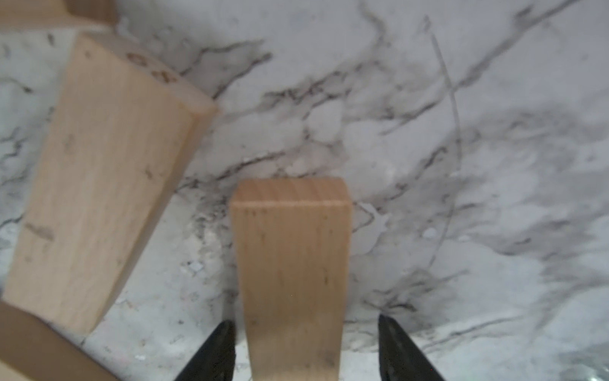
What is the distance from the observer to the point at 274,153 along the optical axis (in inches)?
2.68

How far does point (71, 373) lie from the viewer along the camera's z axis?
93mm

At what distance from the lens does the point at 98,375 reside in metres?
0.099

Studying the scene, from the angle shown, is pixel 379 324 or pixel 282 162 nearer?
pixel 282 162

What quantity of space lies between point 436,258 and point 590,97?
5.5cm

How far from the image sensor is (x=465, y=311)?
94mm

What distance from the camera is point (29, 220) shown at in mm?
59

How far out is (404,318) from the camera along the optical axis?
9.5 centimetres

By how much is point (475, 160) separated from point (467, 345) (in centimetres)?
7.4

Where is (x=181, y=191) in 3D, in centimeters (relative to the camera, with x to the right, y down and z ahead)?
(-3.5, 0.0, 7.1)

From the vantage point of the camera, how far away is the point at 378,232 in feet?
0.261

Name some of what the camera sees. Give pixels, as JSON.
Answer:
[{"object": "tan block", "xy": [289, 260]}]

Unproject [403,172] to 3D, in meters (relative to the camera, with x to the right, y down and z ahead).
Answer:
(0.028, -0.005, 0.072)

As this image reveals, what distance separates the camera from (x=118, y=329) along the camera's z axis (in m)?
0.093

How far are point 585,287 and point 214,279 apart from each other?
129 mm

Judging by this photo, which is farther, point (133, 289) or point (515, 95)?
point (133, 289)

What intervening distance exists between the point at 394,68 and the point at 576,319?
0.114m
